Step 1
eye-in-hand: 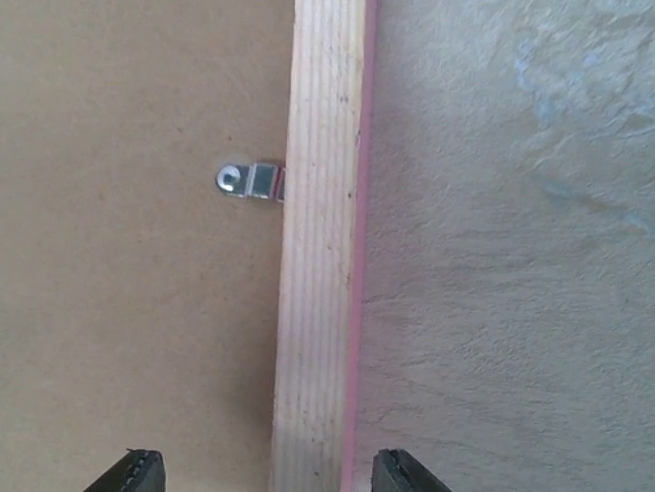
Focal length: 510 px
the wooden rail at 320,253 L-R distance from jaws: 11 mm right
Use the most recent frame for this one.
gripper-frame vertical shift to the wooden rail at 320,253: 34 mm up
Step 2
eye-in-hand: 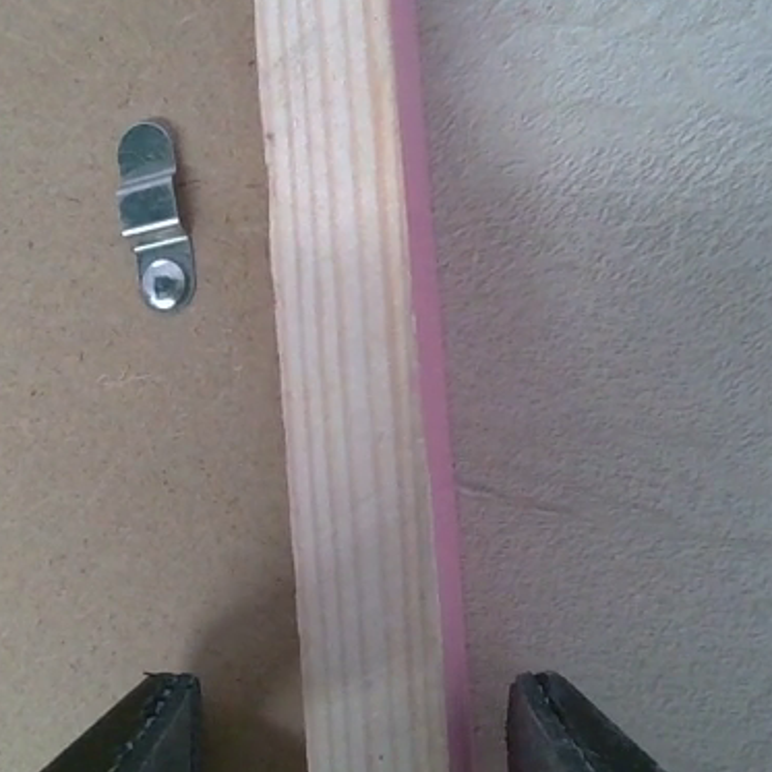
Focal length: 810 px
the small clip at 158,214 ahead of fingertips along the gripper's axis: 40 mm
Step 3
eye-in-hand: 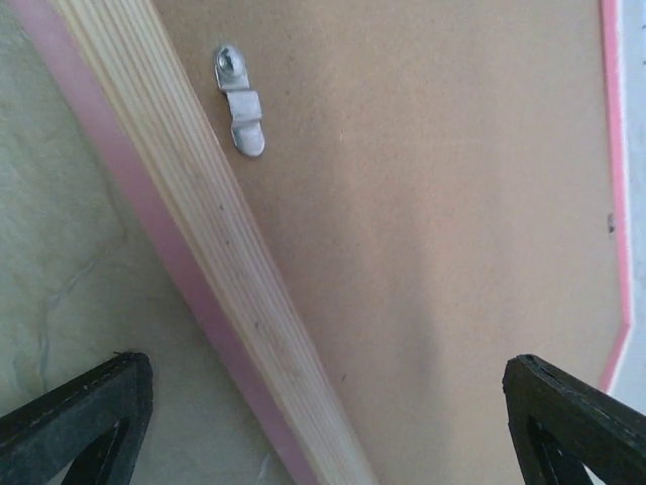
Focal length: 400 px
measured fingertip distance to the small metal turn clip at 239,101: 77 mm
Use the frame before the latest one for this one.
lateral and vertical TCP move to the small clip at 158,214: 27 mm left; 51 mm up
